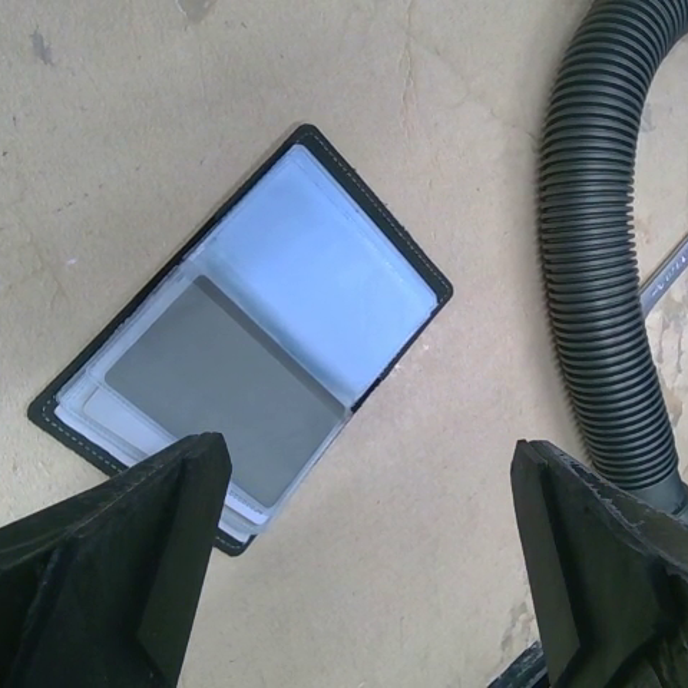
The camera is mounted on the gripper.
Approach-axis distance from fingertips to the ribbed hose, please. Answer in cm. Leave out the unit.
23.2
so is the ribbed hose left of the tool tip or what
no
